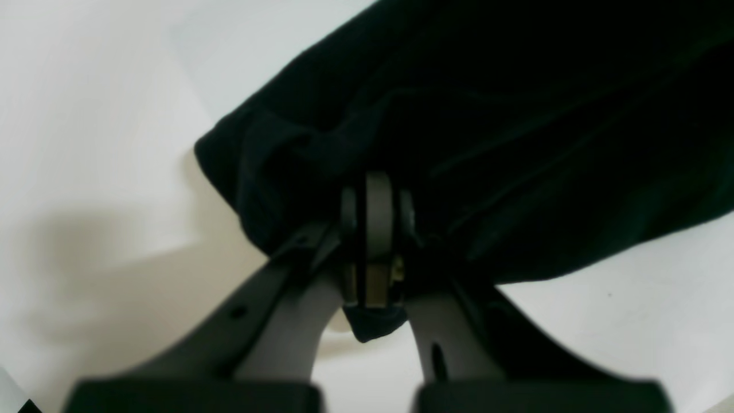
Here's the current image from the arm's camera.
Please give distance of point x=137, y=133 from point x=59, y=69. (in centimetres) Return JSON.
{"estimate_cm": 3}
If I'm looking through this camera, how far away is point x=137, y=133? (in centimetres) Return JSON.
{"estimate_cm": 12}
which is deeper point x=242, y=267 or point x=410, y=43
Return JSON.
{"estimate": "point x=242, y=267"}
Tell me how far it is between point x=410, y=43 and point x=244, y=71. (in centimetres) Return JSON.
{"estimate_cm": 5}
closer one? point x=59, y=69 / point x=393, y=358
Return JSON.
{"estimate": "point x=59, y=69"}
Point x=140, y=204 or point x=244, y=71, which one's closer? Return JSON.
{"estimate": "point x=244, y=71"}
Taking depth into account, what's the distance between point x=140, y=204 and point x=242, y=267? (in centimetres) Return JSON.
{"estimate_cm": 5}
